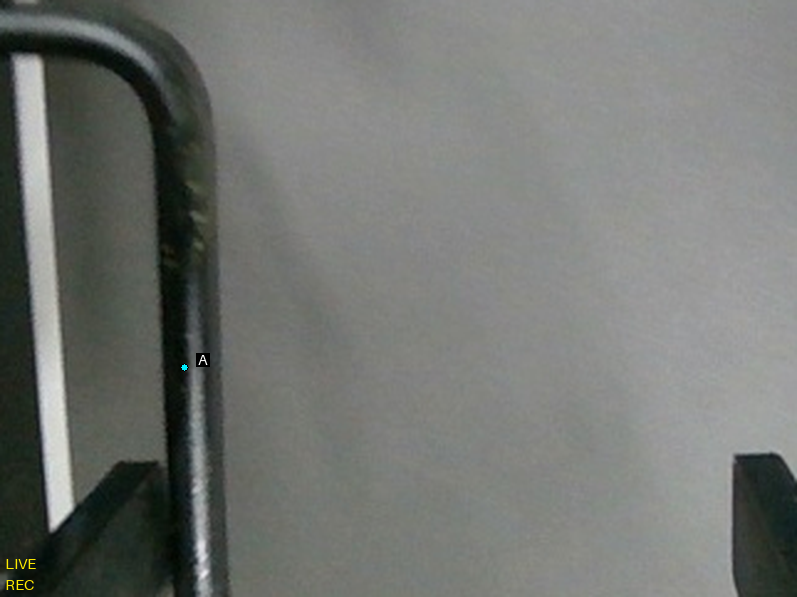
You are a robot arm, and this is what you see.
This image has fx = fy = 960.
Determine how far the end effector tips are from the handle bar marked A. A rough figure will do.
about 5 centimeters
